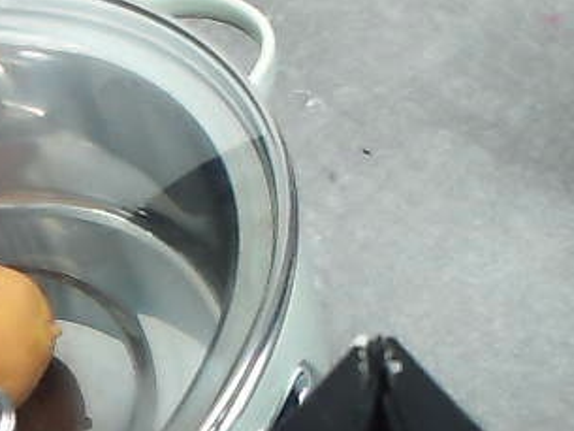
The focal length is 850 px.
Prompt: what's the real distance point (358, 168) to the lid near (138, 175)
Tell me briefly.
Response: Straight line: 15.2 cm.

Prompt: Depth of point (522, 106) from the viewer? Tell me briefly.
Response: Looks like 43.5 cm.

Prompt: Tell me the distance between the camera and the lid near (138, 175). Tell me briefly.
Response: That's 28.8 cm.

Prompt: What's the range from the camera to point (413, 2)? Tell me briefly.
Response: 50.1 cm from the camera.

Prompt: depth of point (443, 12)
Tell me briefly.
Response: I'd estimate 49.3 cm.

